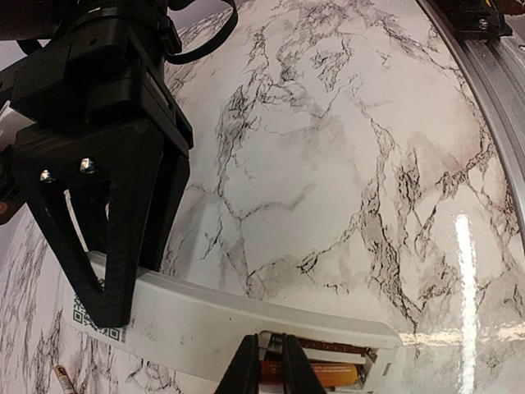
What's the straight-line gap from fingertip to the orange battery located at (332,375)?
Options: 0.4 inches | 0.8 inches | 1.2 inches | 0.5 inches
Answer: 1.2 inches
